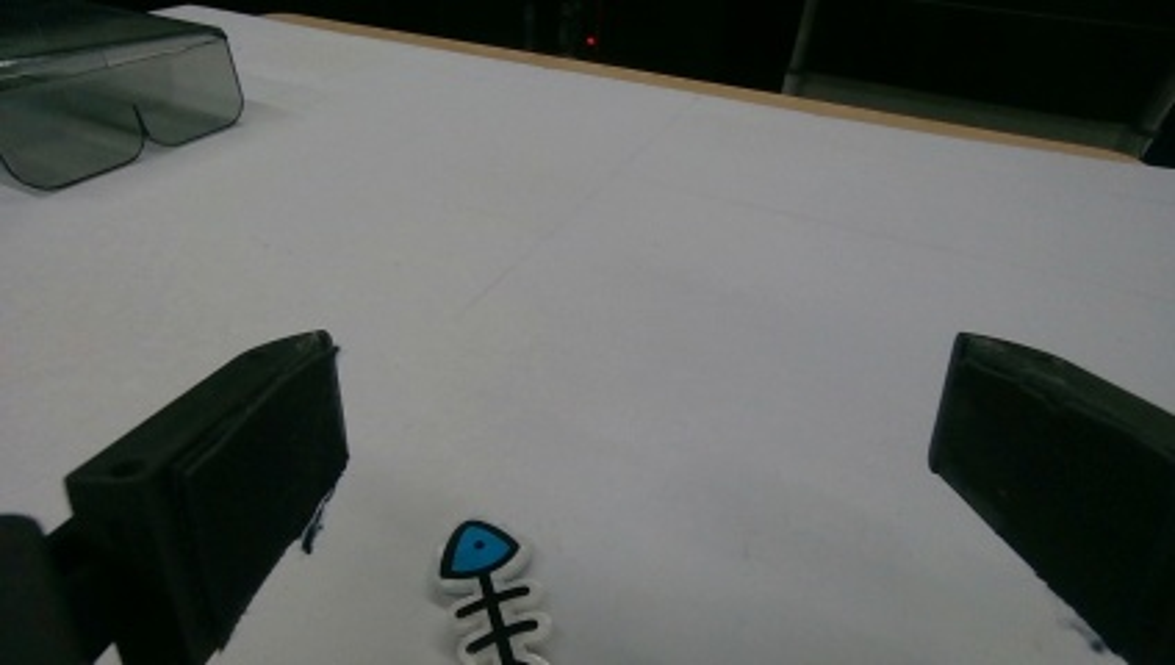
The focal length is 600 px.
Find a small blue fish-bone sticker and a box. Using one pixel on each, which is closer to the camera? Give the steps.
Small blue fish-bone sticker: pixel (489, 594), depth ≈ 12.5 cm
Box: pixel (112, 84), depth ≈ 26.8 cm
Depths: 12.5 < 26.8
Closer: small blue fish-bone sticker
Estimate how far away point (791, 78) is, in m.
1.55
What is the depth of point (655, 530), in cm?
14.6
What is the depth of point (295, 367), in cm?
7.4
